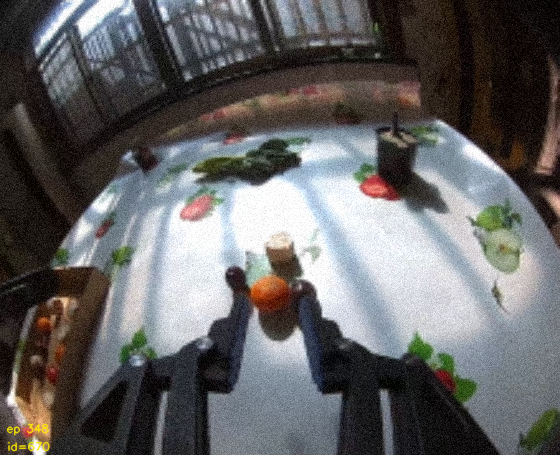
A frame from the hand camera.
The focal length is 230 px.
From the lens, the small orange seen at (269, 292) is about 17.1 cm away.
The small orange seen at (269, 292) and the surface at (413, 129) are 42.4 cm apart.
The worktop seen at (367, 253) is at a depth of 20.5 cm.
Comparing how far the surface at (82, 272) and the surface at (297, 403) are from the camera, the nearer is the surface at (297, 403).
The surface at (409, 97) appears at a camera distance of 40.7 cm.
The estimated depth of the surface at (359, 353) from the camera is 6.9 cm.
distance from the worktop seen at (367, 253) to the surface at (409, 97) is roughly 45.8 cm
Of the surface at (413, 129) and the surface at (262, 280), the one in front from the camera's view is the surface at (262, 280).
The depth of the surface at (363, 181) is 28.4 cm.
